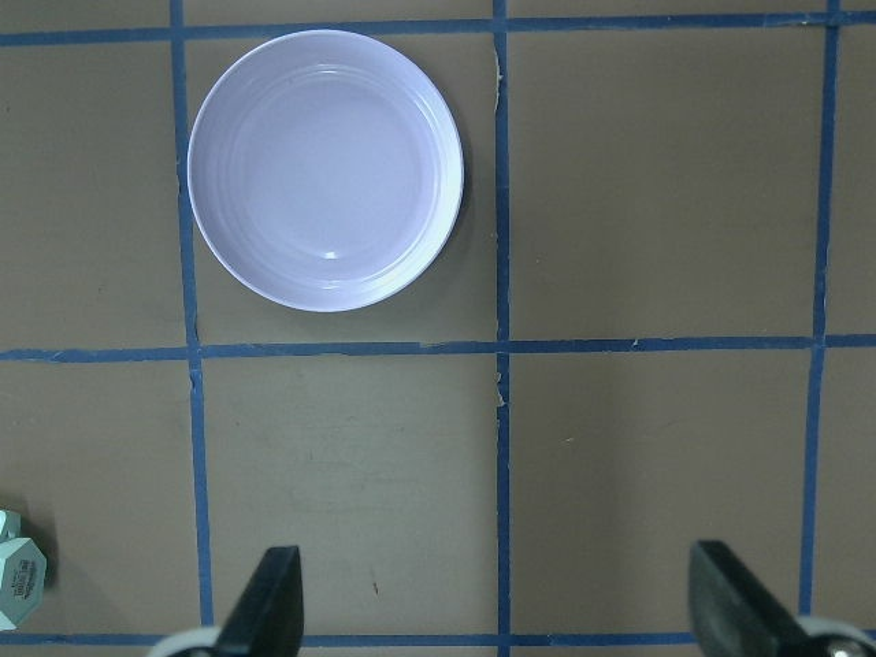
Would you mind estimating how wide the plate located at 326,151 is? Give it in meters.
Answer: 0.201
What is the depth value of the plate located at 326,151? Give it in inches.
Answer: 19.0
